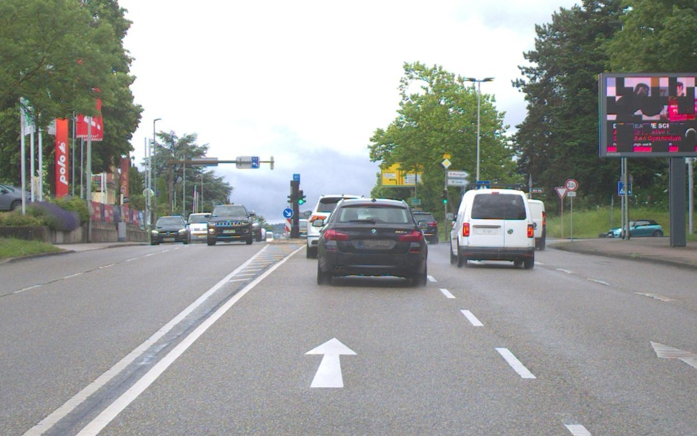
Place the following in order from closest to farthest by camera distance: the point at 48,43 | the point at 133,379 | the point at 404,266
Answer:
the point at 133,379 < the point at 404,266 < the point at 48,43

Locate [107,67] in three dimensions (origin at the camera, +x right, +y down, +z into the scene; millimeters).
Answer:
(-7144, -4438, 54118)

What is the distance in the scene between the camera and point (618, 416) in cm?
1275

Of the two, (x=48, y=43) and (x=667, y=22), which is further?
(x=667, y=22)

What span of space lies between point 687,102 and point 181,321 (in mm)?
41988

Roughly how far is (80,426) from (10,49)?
138 feet

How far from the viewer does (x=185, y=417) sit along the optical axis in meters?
12.3

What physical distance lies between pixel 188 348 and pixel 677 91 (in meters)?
44.7

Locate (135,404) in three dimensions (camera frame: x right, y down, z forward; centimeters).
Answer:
(-152, 132, 1297)

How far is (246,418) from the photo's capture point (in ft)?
40.5

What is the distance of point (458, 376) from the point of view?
49.8ft

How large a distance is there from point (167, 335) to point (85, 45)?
34755mm

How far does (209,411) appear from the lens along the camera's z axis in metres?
12.5

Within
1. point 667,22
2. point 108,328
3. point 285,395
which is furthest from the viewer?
point 667,22

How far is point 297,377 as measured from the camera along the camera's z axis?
1494 centimetres

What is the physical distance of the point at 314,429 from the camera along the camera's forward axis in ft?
38.4

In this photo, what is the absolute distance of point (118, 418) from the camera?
40.3 feet

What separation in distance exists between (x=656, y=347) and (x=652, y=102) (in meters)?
43.0

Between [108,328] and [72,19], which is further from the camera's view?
[72,19]

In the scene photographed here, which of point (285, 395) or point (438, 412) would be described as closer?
point (438, 412)

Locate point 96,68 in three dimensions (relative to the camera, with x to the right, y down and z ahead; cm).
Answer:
(-734, -431, 5306)

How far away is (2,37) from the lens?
180 feet

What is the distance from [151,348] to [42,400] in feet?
14.8
